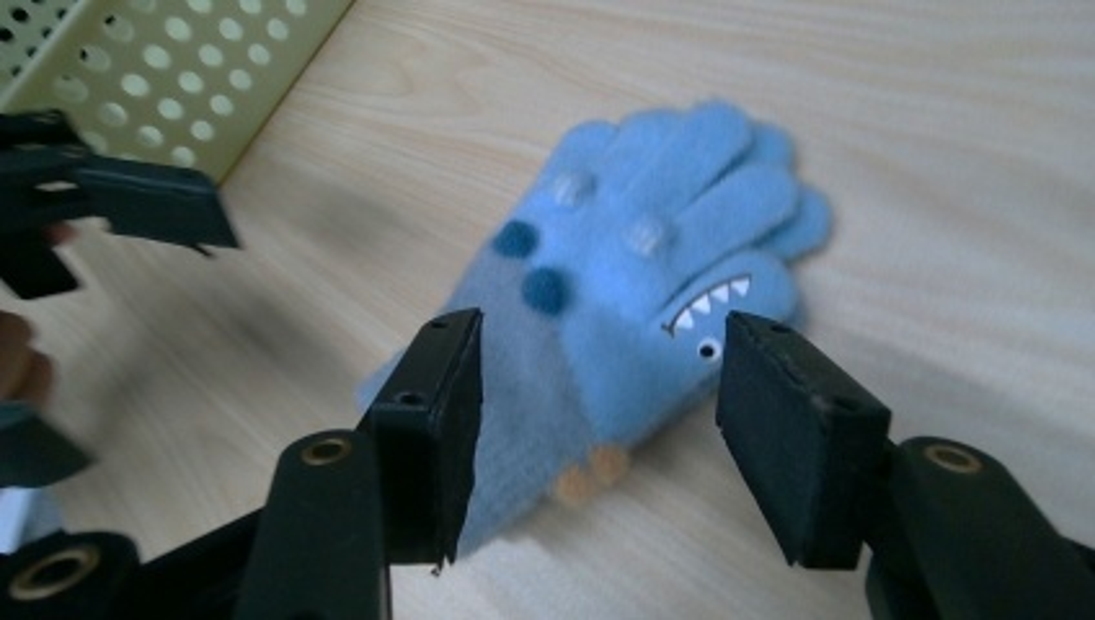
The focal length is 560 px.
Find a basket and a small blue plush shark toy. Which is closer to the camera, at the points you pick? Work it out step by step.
Basket: at (169, 73), depth: about 24.1 cm
Small blue plush shark toy: at (659, 226), depth: about 14.8 cm
Compare the depths: 14.8 < 24.1
Closer to the camera: small blue plush shark toy
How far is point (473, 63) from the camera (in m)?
0.233
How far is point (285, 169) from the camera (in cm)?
26.4
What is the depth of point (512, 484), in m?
0.138
